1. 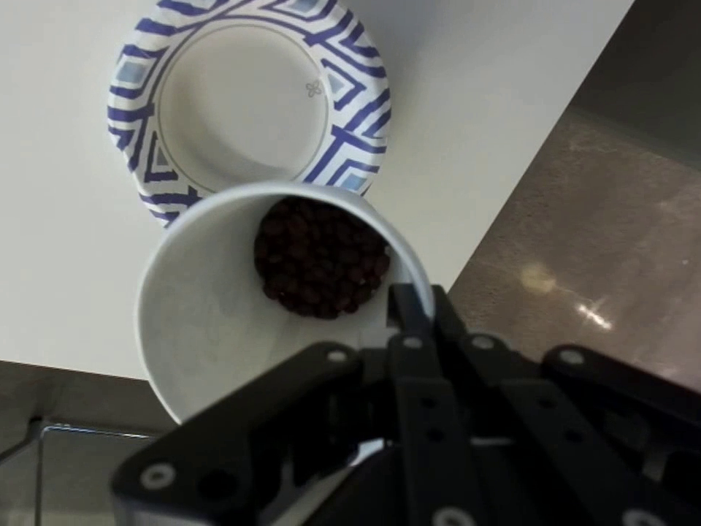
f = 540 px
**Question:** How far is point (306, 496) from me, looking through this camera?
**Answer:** about 11.2 centimeters

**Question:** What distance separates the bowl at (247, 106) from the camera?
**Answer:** about 30.8 centimeters

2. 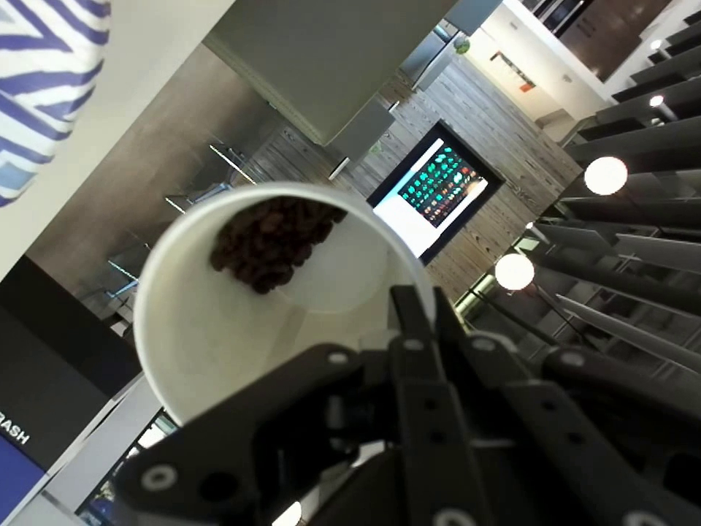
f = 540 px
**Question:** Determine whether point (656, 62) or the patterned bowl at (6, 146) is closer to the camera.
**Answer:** the patterned bowl at (6, 146)

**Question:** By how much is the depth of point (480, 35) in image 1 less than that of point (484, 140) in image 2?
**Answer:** 438.9 centimeters

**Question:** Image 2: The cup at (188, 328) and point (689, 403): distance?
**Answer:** about 14.0 centimeters

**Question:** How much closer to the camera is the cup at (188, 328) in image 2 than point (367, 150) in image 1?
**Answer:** 13.5 centimeters

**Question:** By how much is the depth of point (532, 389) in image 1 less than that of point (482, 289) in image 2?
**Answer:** 476.1 centimeters

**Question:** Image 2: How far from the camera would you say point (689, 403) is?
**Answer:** about 10.9 centimeters

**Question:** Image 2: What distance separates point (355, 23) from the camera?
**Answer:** about 56.5 centimeters

